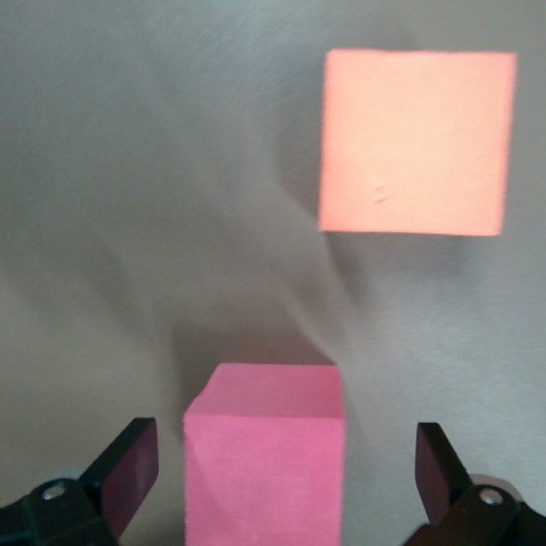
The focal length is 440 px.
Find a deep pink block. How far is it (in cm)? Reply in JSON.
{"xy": [264, 425], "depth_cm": 15.2}
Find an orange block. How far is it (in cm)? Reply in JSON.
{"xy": [419, 120], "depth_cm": 14.5}
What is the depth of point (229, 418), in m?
0.152
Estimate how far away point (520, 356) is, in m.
0.217
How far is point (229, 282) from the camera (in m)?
0.213
